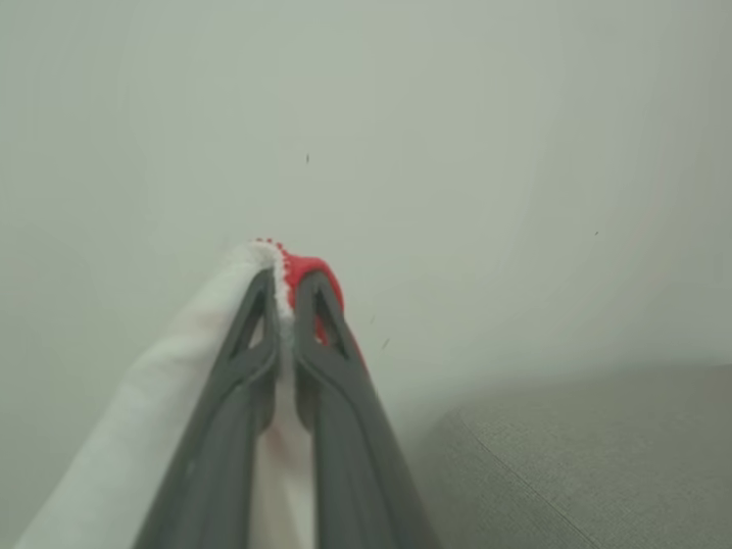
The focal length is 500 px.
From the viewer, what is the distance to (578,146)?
784mm

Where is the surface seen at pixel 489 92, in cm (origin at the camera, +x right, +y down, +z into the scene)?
(15.8, -23.6, 67.2)

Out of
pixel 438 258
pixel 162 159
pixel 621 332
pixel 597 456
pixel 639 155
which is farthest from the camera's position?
pixel 621 332

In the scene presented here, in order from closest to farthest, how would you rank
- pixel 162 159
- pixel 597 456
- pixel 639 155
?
pixel 162 159 → pixel 597 456 → pixel 639 155

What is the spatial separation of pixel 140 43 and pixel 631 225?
2.667 feet

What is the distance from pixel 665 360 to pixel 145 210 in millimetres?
1087

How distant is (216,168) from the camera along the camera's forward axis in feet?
1.70

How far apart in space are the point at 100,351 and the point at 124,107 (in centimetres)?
26.8

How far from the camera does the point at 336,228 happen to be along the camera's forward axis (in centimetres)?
62.2

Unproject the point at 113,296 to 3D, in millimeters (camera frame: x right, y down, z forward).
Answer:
(-272, 24, 504)

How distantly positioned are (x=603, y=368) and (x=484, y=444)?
51.8 cm

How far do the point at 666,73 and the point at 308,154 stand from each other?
603 millimetres

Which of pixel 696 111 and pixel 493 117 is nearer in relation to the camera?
pixel 493 117

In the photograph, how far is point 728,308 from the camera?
1191 millimetres

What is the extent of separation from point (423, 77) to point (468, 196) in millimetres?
178

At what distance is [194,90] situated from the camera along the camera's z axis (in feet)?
1.57

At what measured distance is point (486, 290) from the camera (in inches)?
31.29

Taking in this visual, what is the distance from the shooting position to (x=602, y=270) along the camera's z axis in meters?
0.91

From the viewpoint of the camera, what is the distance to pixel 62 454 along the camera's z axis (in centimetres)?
53.4

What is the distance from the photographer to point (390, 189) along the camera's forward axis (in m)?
0.64

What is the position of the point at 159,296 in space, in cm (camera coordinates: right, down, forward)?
(-23.1, 2.5, 53.2)

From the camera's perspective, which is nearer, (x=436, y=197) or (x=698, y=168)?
(x=436, y=197)

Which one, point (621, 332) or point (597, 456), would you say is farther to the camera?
point (621, 332)
